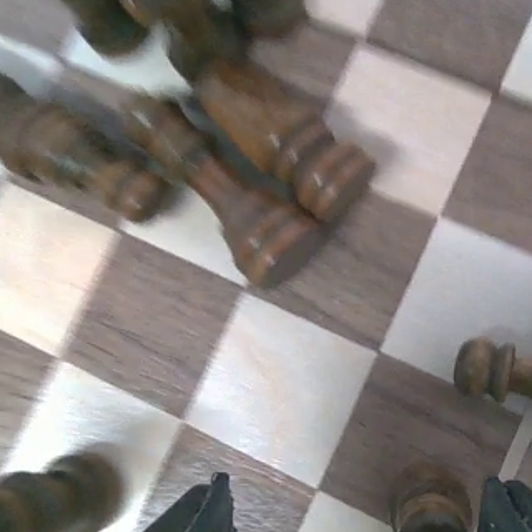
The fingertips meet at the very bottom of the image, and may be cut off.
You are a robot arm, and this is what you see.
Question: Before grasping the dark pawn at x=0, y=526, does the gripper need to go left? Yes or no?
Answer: Yes.

